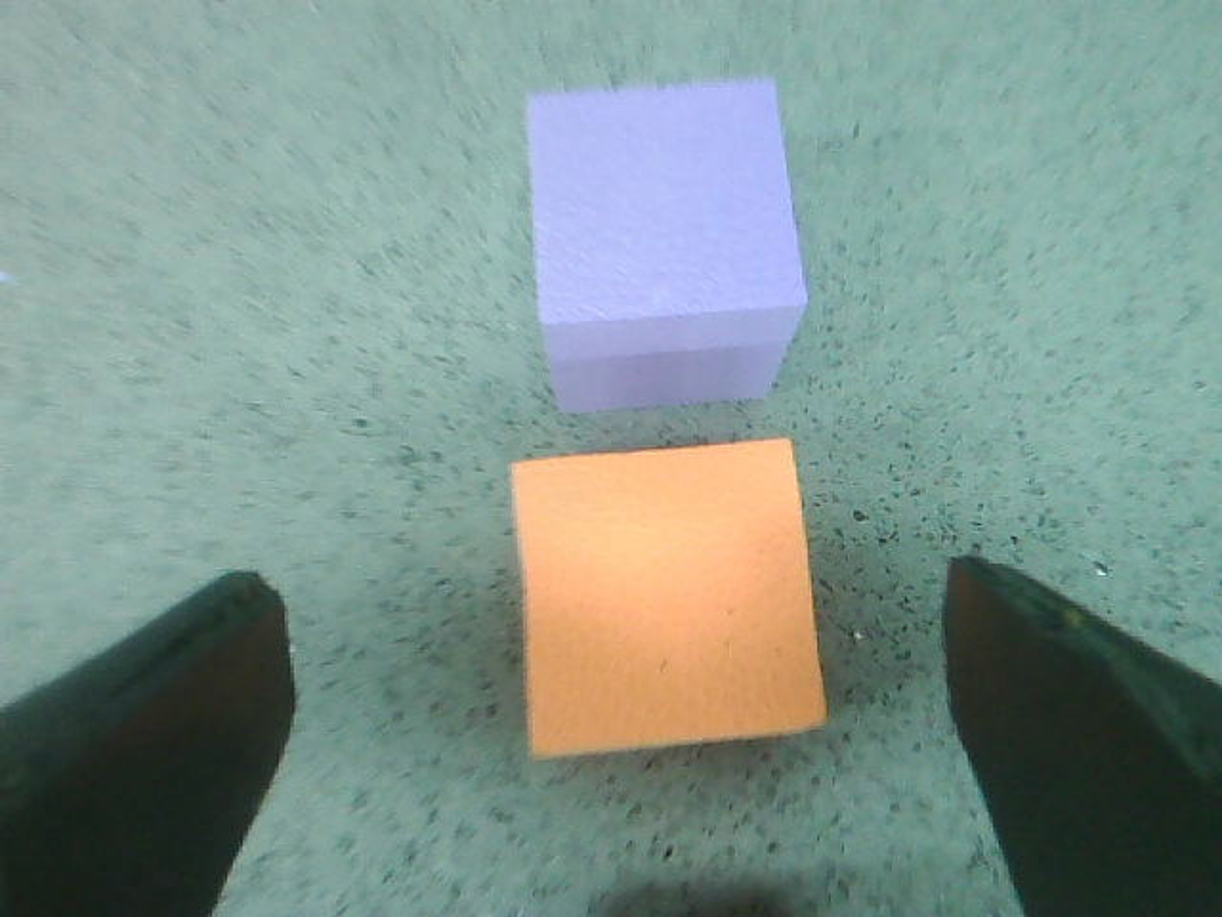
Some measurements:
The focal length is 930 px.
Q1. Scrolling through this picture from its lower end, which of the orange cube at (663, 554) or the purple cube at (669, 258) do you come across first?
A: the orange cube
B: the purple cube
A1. A

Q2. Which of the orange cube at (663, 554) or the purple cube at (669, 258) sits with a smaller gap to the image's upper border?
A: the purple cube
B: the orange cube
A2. A

